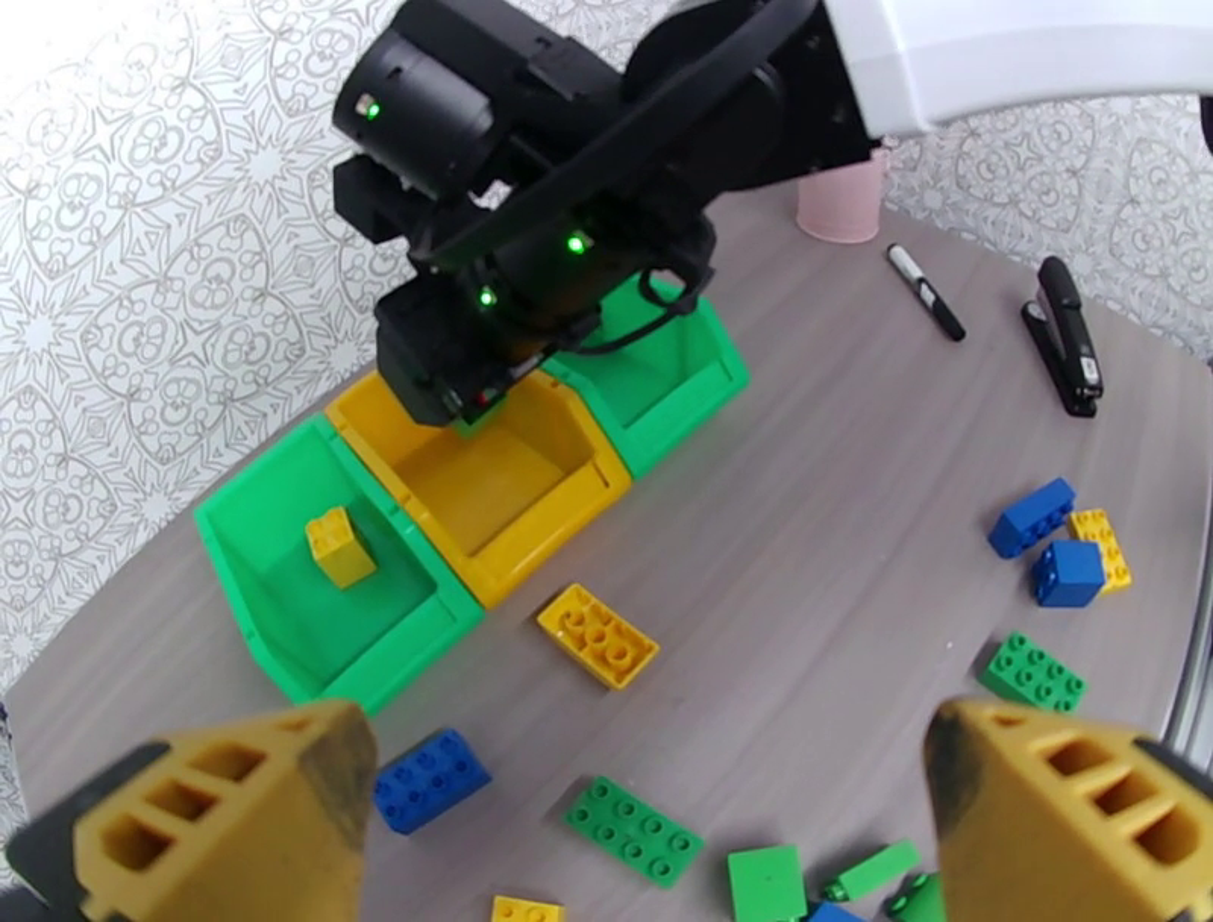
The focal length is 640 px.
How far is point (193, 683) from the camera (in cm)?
33.9
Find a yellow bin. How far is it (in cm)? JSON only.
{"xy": [499, 495], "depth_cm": 42.8}
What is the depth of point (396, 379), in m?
0.295
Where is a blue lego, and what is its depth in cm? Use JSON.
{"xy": [440, 772], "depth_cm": 28.5}
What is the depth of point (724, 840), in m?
0.267
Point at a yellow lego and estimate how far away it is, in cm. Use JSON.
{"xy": [578, 622], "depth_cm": 34.9}
